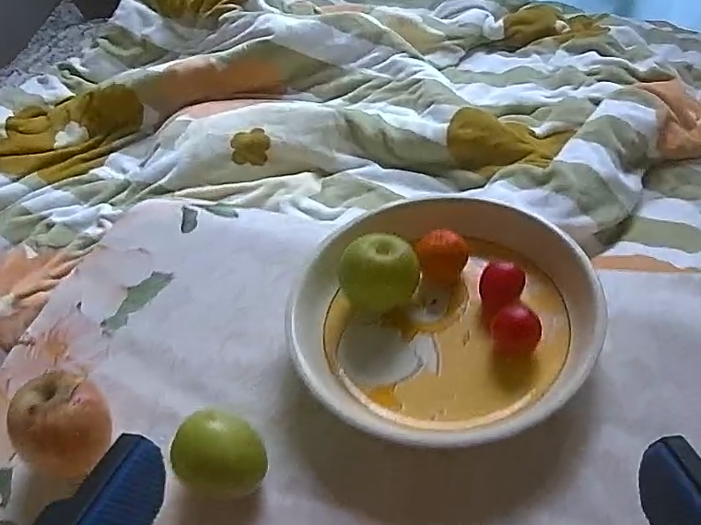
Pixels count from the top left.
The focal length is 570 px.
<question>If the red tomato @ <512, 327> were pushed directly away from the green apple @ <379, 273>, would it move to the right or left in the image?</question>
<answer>Right</answer>
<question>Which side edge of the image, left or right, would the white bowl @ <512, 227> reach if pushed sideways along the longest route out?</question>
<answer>Left</answer>
